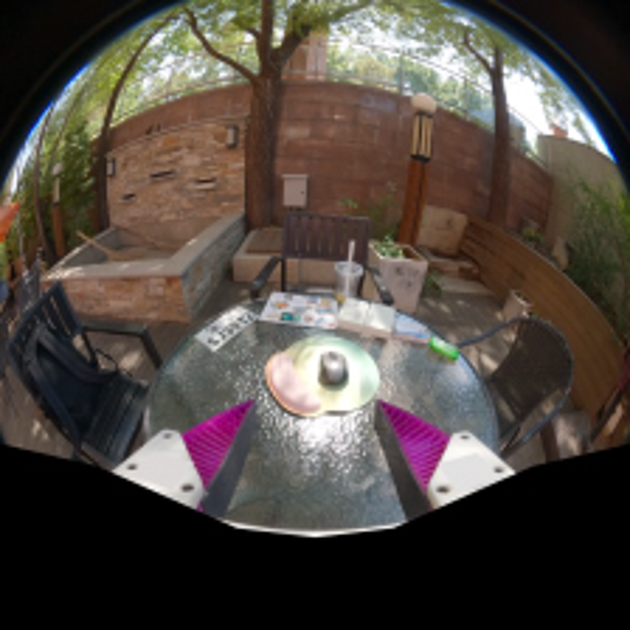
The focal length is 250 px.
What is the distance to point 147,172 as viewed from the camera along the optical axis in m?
2.486

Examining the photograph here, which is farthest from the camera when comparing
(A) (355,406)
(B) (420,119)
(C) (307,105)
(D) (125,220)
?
(D) (125,220)

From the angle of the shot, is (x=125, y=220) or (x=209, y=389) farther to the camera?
(x=125, y=220)

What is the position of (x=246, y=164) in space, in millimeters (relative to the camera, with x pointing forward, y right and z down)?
(2578, -867, -1871)

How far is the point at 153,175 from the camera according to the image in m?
2.534

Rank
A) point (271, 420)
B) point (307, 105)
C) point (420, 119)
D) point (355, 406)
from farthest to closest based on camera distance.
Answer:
point (307, 105) → point (420, 119) → point (355, 406) → point (271, 420)

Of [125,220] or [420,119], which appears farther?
[125,220]

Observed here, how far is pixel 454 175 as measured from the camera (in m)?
2.811

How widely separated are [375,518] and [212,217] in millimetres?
3541

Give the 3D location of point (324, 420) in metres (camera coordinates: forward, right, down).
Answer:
(0.429, 0.017, 0.198)

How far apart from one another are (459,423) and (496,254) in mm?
3071

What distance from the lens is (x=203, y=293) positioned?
1.980 meters

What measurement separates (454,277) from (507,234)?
3.277 feet

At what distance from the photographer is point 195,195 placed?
2.810 metres

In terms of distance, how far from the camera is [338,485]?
323mm

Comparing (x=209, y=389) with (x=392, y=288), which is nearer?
(x=209, y=389)

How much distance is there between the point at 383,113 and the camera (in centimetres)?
237.8

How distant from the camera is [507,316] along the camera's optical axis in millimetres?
2080

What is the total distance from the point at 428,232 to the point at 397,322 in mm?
3146

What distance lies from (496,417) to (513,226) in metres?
4.441

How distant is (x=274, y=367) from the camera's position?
19.75 inches

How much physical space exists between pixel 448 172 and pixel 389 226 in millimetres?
1352

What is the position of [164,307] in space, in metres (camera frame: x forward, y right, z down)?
(1.674, -1.186, -0.049)
